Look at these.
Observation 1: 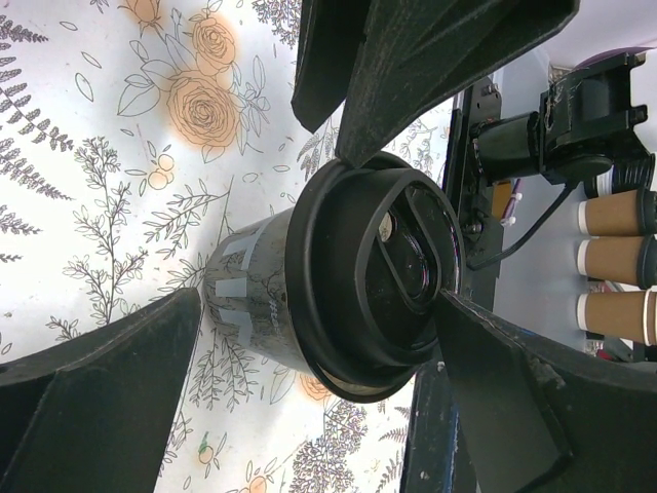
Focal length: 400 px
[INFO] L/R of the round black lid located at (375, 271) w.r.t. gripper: Right.
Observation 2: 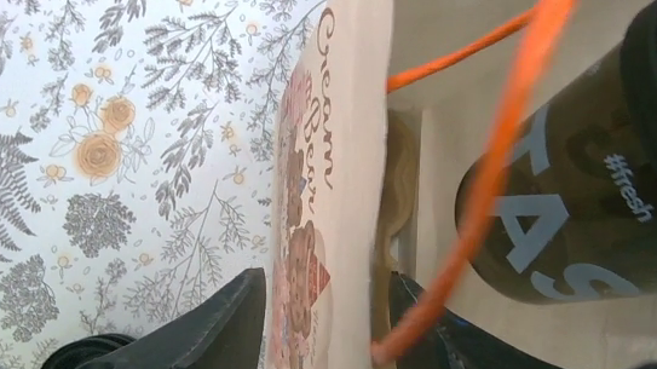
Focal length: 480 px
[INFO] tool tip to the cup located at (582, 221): 3 inches.
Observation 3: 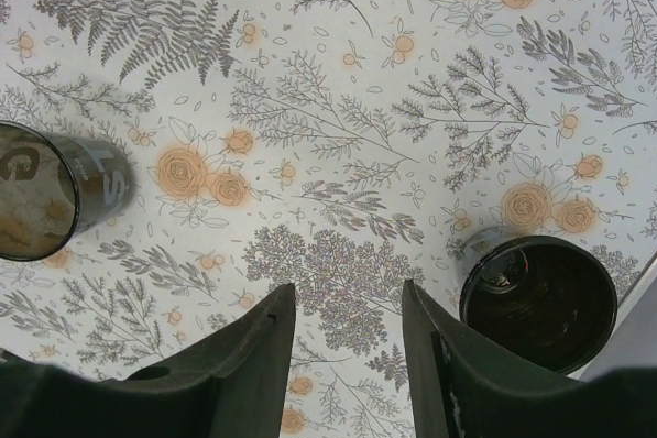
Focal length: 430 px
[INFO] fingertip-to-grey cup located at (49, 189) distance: 13 inches.
